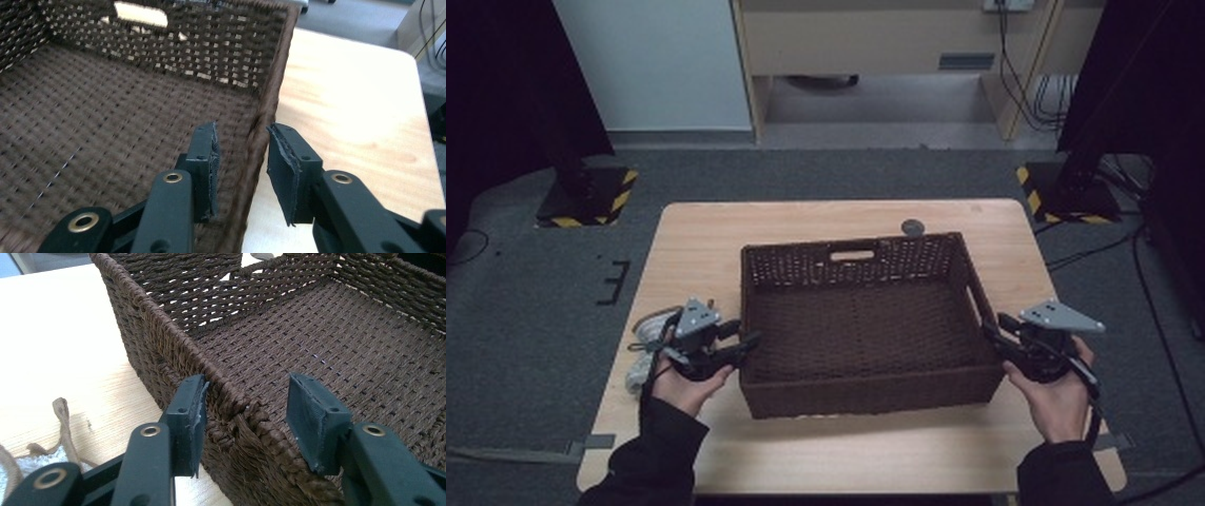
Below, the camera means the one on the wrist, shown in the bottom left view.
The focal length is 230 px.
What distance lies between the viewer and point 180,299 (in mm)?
242

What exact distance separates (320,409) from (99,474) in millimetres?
68

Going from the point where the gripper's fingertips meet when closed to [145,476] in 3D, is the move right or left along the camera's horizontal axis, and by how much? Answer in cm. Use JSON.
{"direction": "left", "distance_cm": 2.7}

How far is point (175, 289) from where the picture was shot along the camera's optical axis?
9.18 inches

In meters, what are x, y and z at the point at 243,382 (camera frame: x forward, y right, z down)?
(0.240, 0.021, 0.003)

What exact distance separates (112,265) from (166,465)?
0.165 meters

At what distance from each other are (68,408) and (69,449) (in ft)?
0.192

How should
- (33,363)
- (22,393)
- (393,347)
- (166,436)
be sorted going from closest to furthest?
1. (166,436)
2. (22,393)
3. (33,363)
4. (393,347)

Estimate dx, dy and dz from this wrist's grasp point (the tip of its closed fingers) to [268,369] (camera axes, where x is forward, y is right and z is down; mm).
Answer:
(140, 41, -19)

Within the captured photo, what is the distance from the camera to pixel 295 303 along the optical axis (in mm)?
336

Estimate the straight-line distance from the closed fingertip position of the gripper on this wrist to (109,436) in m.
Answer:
0.150

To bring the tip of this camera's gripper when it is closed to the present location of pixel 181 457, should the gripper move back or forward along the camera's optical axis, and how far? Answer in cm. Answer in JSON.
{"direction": "back", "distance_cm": 4.0}

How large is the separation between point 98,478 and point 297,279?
35.8cm

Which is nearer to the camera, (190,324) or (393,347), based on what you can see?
(190,324)

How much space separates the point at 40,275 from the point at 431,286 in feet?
1.870

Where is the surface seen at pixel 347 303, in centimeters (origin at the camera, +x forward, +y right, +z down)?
(34.8, 19.1, -11.7)

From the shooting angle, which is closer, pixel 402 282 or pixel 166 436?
pixel 166 436

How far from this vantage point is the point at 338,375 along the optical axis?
0.844 ft

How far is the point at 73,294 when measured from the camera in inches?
12.84

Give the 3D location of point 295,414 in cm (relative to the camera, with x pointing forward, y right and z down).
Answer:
(9.0, 2.9, 1.4)

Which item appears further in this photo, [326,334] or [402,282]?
[402,282]

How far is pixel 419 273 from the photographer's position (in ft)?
1.040

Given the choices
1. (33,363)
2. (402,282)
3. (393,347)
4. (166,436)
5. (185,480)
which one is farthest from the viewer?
(402,282)

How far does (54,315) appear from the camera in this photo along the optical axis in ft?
0.969

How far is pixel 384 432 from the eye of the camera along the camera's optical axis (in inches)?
2.52

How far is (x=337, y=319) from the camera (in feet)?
1.052

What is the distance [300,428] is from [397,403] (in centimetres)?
21.7
